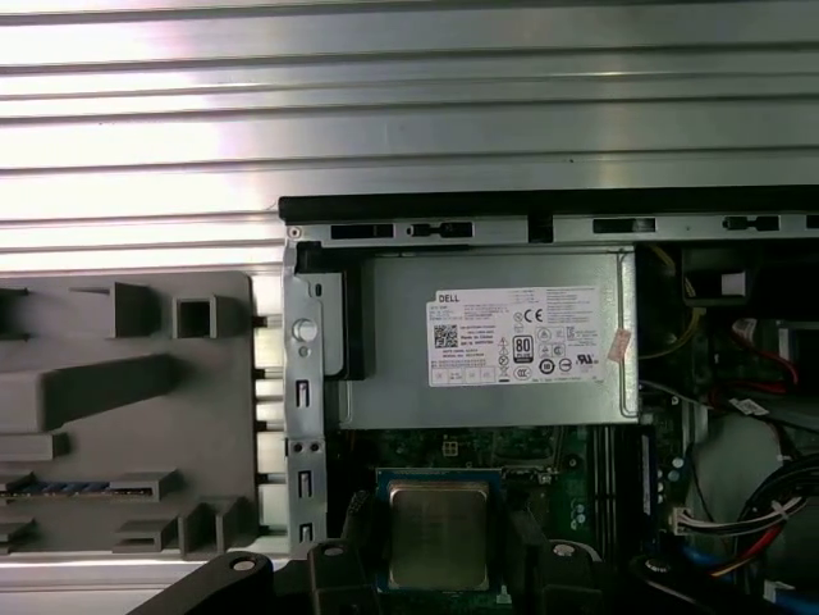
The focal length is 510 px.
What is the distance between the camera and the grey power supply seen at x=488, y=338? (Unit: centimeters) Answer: roughly 22.6 cm
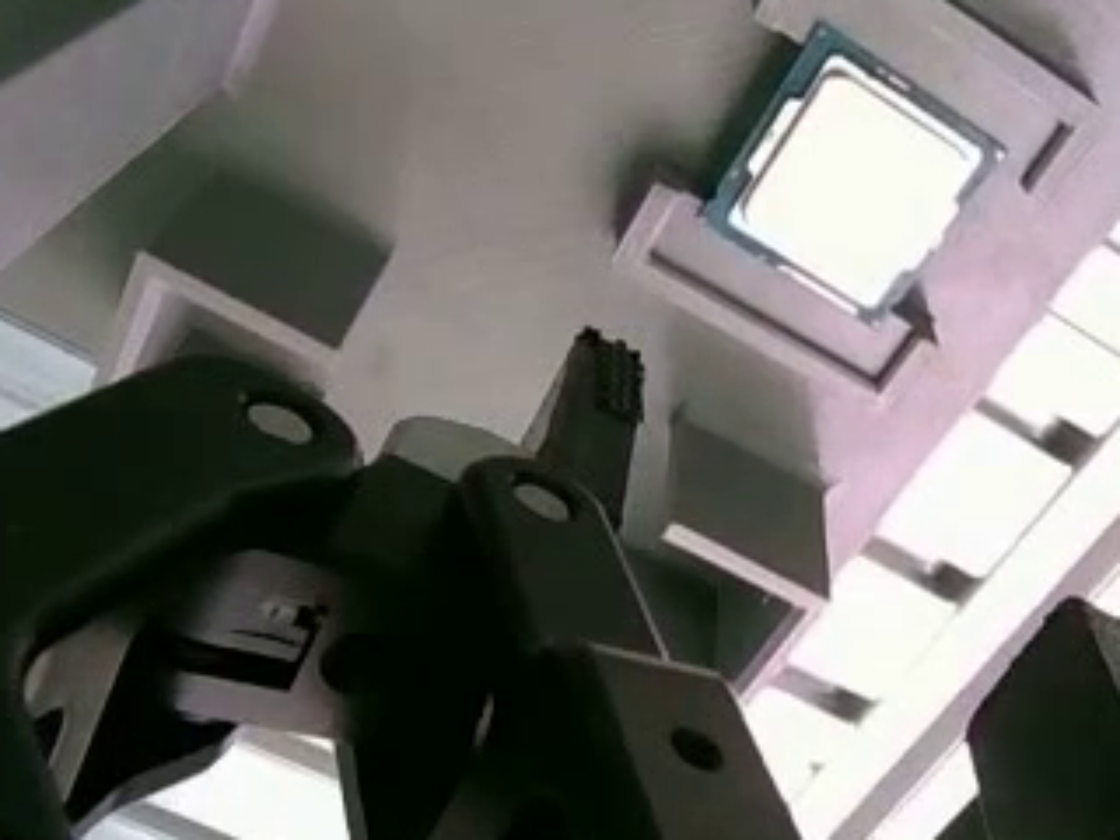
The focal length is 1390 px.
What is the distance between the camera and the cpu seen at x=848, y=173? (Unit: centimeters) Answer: roughly 22.9 cm
